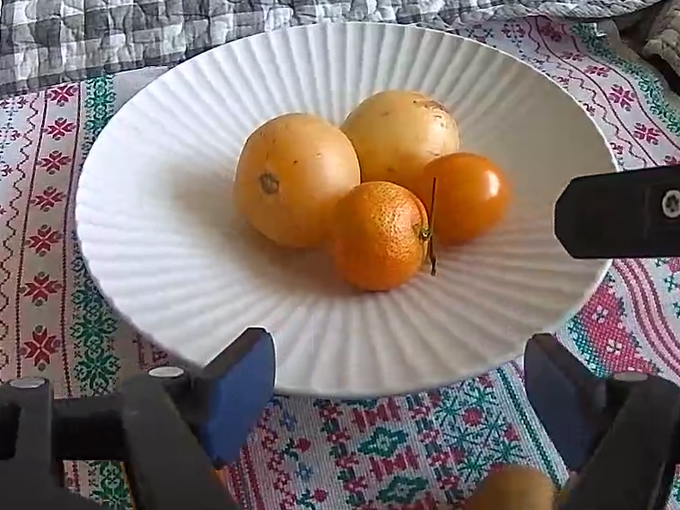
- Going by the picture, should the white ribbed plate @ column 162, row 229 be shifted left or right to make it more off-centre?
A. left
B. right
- A
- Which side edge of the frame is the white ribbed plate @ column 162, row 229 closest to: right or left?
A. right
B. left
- B
